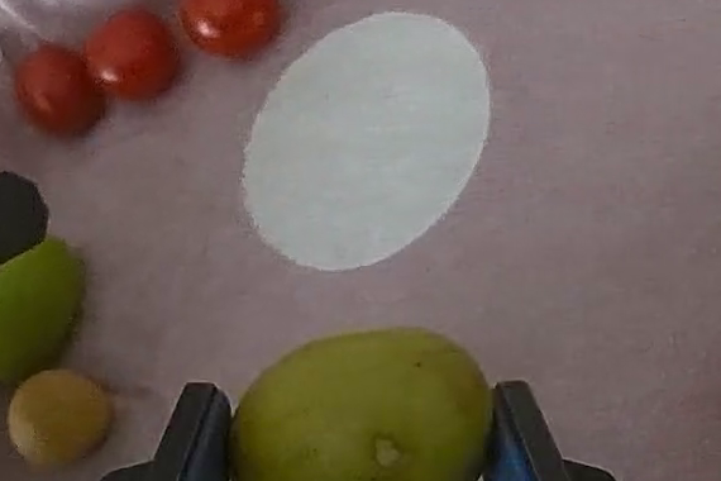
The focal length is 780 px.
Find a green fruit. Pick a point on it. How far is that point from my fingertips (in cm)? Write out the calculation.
Where the fingertips would meet: at (364, 415), depth: about 12.9 cm
Green fruit: at (358, 439), depth: about 9.8 cm
Forward = object depth - fingertip depth = 9.8 - 12.9 = -3.1 cm
Right of the fingertips: about -0.1 cm
Down from the fingertips: about -0.5 cm
Distance = sqrt(forward^2 + right^2 + down^2) = sqrt((-3.1)^2 + (-0.1)^2 + (-0.5)^2) = 3.1 cm
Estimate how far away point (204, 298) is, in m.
0.192
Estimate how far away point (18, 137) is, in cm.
23.9
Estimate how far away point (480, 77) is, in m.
0.180
